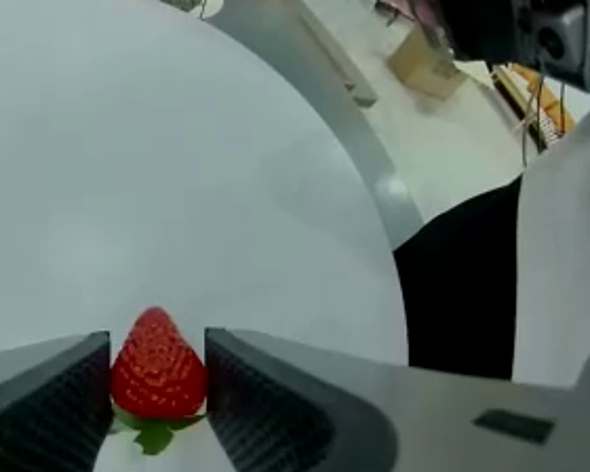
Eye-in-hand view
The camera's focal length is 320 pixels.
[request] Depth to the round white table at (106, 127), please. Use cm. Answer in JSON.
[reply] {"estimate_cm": 14.4}
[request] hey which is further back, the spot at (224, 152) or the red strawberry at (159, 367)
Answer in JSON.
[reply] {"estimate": "spot at (224, 152)"}
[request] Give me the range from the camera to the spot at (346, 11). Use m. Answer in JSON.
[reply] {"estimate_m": 3.117}
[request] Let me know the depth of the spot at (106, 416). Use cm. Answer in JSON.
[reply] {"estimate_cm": 9.6}
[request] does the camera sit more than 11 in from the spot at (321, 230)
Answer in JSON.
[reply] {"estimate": false}
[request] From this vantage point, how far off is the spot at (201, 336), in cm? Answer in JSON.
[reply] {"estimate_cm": 13.4}
